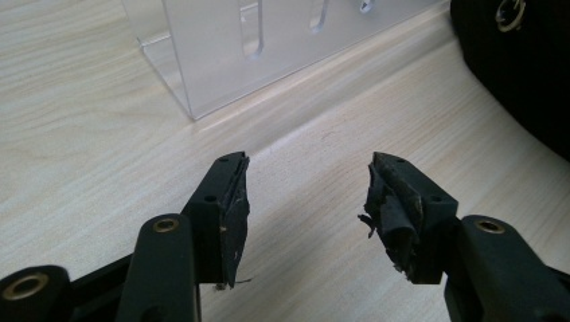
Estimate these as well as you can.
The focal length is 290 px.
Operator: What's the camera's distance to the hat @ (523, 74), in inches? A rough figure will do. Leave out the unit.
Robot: 7
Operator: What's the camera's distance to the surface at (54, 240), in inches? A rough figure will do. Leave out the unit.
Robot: 5
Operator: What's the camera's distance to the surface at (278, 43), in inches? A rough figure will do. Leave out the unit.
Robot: 6
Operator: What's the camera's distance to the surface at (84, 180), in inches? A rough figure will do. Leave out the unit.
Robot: 5
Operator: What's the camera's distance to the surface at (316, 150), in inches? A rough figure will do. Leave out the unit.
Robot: 6
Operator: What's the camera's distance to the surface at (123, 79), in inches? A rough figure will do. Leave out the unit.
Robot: 6
